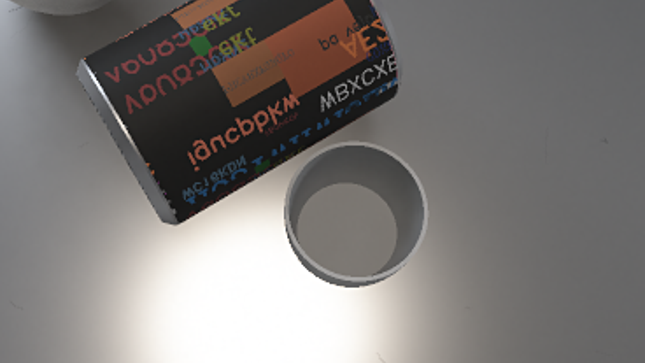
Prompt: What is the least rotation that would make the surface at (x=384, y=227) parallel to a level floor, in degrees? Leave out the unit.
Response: 1

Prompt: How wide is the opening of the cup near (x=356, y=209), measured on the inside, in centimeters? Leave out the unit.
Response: 5.1

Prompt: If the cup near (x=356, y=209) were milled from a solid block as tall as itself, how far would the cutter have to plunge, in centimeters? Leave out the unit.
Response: 3.8

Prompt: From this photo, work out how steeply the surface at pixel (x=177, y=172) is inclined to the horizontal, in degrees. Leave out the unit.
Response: 49

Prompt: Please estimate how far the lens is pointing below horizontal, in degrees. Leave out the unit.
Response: 74

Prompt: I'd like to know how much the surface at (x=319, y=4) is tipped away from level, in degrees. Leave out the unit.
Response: 5

